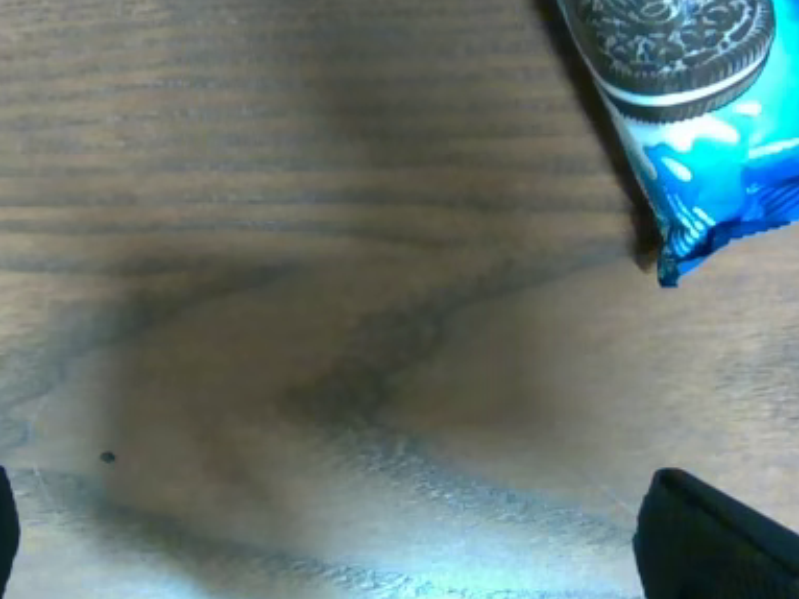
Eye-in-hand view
**Question:** Determine the vertical component, in the gripper camera image, of the Oreo packet seen at <758, 128>'s offset from the gripper's pointing line.
**Answer:** up by 39 mm

**Question:** Where does the Oreo packet seen at <758, 128> sit, left or right, with respect to the gripper?
**Answer:** right

**Question:** How far forward is the Oreo packet seen at <758, 128>, measured from the fingertips along where the gripper points?
**Answer:** about 55 mm

